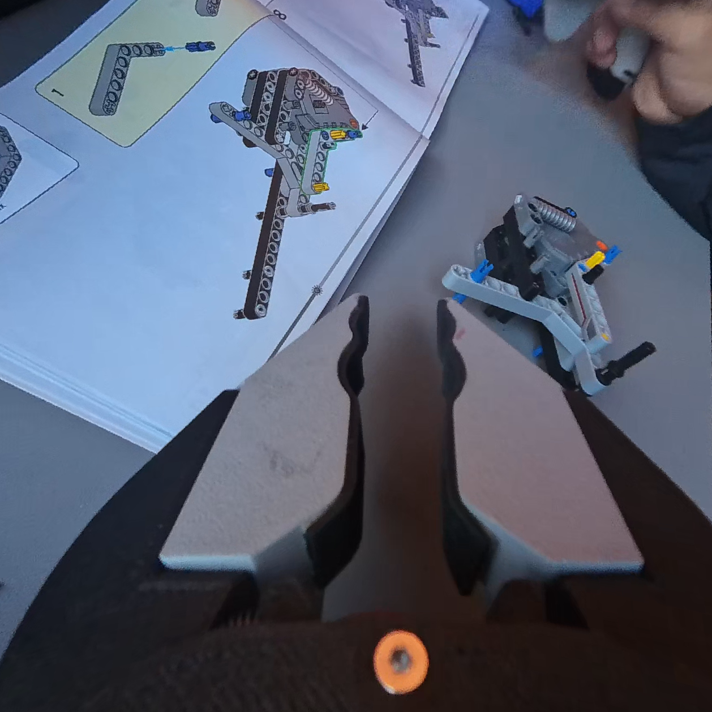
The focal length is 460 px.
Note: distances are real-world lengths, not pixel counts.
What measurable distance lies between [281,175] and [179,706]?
171 mm

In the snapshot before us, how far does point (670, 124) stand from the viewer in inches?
12.69

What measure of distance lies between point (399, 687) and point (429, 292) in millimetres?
168

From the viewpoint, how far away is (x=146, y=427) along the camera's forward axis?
14.0 centimetres

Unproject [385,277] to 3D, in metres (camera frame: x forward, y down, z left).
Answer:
(0.197, -0.035, -0.014)

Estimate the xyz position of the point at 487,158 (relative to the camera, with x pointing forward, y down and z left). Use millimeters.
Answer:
(263, -119, -81)

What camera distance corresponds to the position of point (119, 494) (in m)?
0.08

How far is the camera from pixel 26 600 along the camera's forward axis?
0.388 ft

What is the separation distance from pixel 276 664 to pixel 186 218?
149 mm

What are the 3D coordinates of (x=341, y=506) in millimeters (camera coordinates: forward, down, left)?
(73, 23, 2)

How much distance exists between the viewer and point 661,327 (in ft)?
0.88

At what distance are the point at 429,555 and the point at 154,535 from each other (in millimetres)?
111

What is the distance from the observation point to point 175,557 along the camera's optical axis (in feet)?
0.22

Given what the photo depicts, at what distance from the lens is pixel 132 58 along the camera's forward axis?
0.575ft

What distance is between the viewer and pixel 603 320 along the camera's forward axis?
179mm

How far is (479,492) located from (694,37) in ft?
1.14

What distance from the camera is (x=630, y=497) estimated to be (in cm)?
6.8
